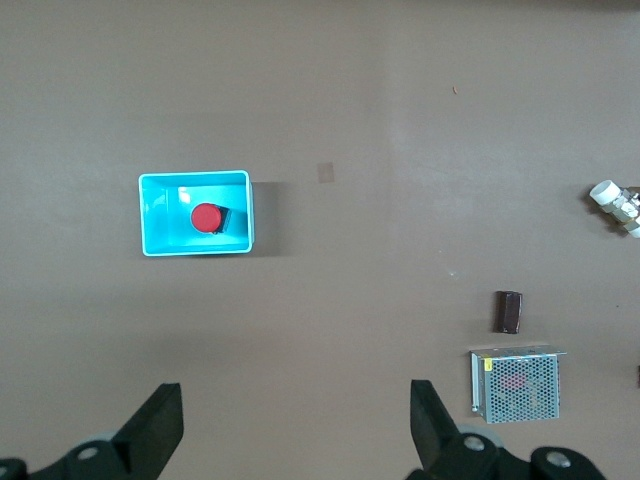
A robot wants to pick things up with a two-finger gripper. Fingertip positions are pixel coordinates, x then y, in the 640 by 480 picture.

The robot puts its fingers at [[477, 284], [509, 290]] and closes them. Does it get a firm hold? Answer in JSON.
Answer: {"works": false, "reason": "finger_hits_object"}

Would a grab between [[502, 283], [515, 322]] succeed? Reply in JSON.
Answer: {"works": false, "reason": "finger_hits_object"}

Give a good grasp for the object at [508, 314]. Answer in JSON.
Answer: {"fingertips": [[494, 310], [521, 312]]}

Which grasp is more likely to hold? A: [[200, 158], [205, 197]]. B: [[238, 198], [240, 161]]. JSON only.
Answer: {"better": "A", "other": "off_balance"}

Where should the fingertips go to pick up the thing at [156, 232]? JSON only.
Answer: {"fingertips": [[199, 168], [200, 188]]}

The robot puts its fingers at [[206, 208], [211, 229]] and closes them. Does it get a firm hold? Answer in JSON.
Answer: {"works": false, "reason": "too_narrow"}

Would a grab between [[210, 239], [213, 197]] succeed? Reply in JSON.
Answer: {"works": true}

